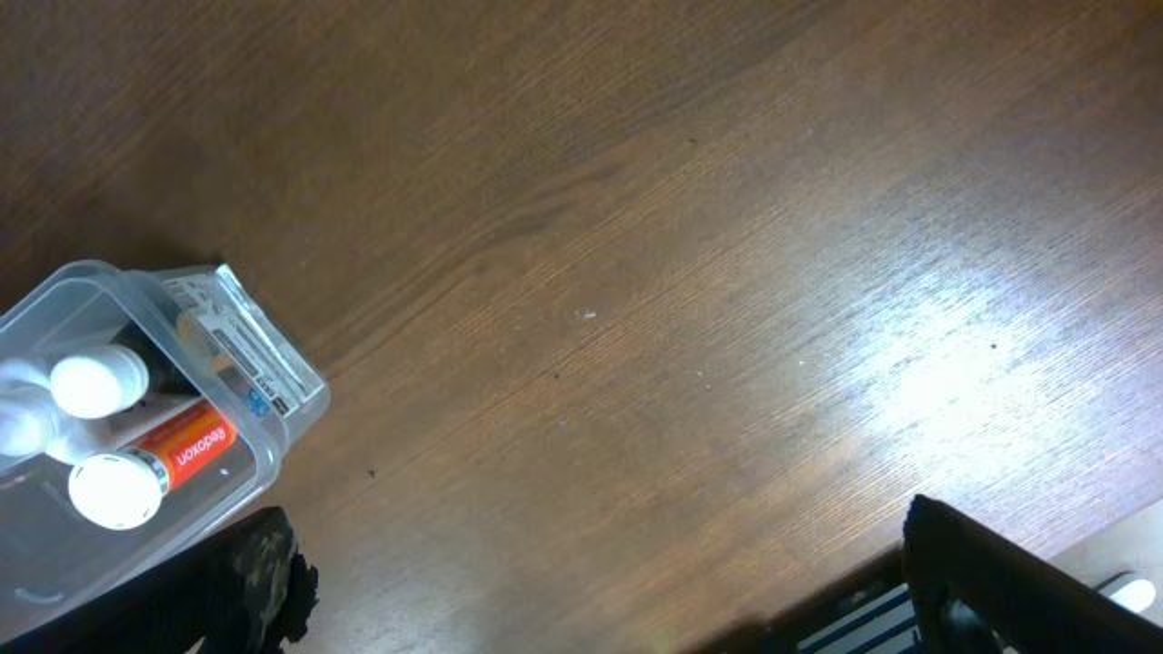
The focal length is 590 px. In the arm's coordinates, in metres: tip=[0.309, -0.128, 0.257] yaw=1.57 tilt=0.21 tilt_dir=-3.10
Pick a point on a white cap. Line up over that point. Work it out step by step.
White cap: at (99, 380)
Spot straight below the gripper: (583, 287)
Gap right in the image ≈ -0.208 m
Gap up in the image ≈ -0.024 m
Image right, in the arm's axes = (cos(yaw), sin(yaw)) = (cos(1.57), sin(1.57)) = (0.001, 1.000)
Image up, in the arm's axes = (-sin(yaw), cos(yaw)) = (-1.000, 0.001)
Move = gap right · image right + gap up · image up = -0.208 · (0.001, 1.000) + (-0.024) · (-1.000, 0.001) = (0.024, -0.208) m
Goal = tip + move = (0.309, -0.128) + (0.024, -0.208) = (0.333, -0.336) m
Distance to move = √(0.024² + (-0.208)²) = 0.209 m
Lined up before the move (within 0.02 m)? 0.209 ≥ 0.02, so no
